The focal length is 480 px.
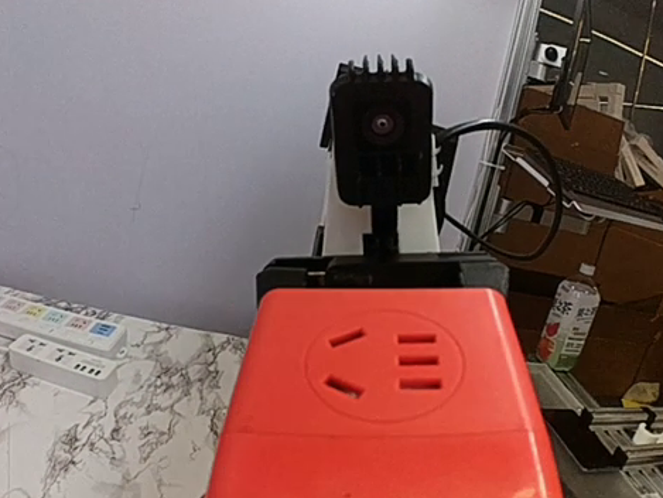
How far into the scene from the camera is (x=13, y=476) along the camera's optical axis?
384 mm

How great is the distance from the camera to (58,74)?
2.295ft

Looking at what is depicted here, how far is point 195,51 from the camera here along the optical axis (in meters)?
0.709

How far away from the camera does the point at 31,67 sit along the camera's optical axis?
0.691 m

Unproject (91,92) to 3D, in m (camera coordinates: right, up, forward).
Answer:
(-0.411, 0.260, 0.714)

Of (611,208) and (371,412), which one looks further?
(611,208)

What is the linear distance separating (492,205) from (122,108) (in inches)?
25.50

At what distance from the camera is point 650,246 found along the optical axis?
7.178 feet

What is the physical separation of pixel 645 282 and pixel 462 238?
2.079m

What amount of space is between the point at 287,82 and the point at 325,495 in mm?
735

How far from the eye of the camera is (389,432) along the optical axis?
0.075m

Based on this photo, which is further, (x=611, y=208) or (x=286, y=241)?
(x=286, y=241)

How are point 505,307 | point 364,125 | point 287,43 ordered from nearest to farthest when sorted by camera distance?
point 505,307 → point 364,125 → point 287,43

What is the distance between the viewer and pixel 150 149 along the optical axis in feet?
2.452

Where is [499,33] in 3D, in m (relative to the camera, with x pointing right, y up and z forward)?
(0.281, 0.370, 0.724)

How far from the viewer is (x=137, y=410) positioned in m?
0.544

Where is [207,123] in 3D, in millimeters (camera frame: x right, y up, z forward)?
(-204, 201, 742)

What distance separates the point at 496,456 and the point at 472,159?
0.761m

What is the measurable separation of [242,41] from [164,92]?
5.92 inches

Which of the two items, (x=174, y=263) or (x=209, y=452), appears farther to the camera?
(x=174, y=263)

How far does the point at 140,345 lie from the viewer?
69.4 centimetres

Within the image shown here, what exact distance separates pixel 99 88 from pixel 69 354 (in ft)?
1.414

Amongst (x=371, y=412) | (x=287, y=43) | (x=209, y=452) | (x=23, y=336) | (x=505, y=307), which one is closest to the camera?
(x=371, y=412)
